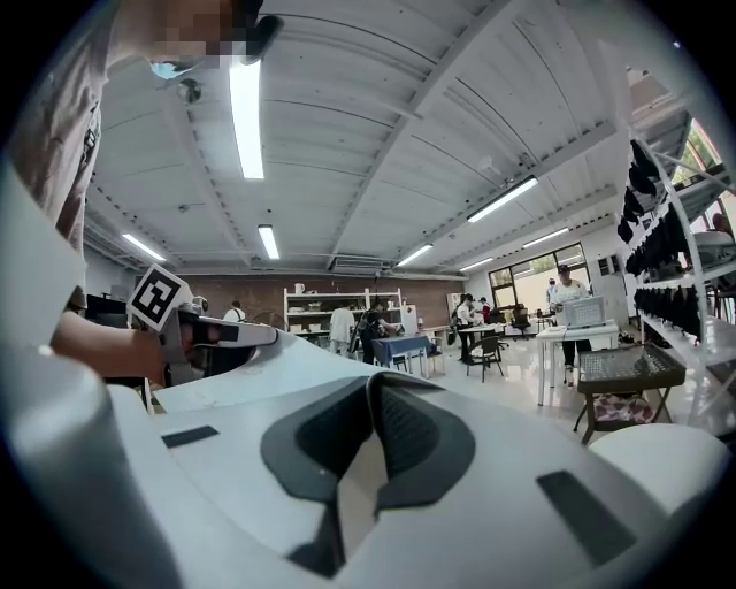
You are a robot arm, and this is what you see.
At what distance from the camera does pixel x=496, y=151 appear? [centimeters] I'd estimate 153.0 centimeters.
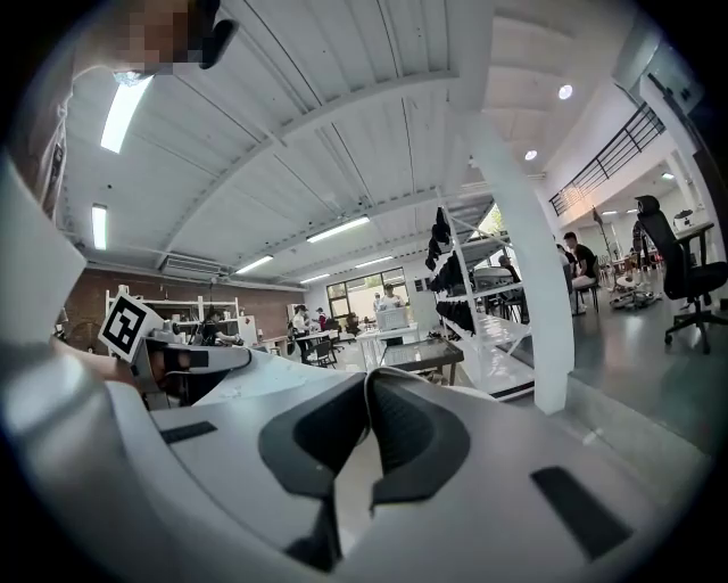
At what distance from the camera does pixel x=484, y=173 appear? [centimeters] I'd estimate 118.0 centimeters.
